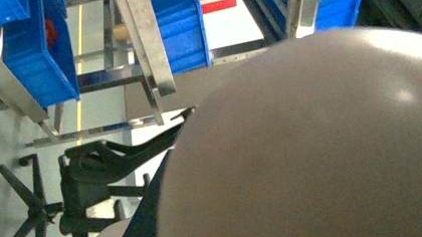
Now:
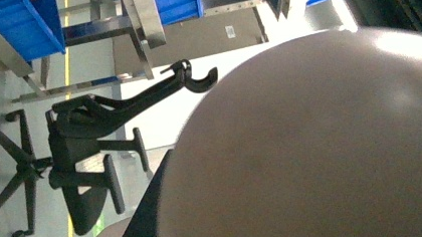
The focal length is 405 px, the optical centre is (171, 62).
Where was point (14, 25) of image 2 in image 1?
[32, 73]
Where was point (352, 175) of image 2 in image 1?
on the gripper
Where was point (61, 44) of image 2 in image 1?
[76, 91]
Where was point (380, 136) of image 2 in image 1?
on the gripper
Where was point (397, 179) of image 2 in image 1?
on the gripper
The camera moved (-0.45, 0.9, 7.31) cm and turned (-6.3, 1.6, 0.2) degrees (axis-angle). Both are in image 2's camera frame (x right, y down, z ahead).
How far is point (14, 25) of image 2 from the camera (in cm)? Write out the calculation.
In image 1: (32, 73)
Lens distortion: small
Corrected for the turn = (32, 73) rotated by (6.3, -1.6, -0.2) degrees = (19, 29)
Disparity in x = 19 − 14 = 5 px, too small to triangulate
Depth ≈ 146.8 cm
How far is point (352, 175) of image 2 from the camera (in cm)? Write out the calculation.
In image 1: it moves with the camera, so can't triangulate
Depth ≈ 7.9 cm
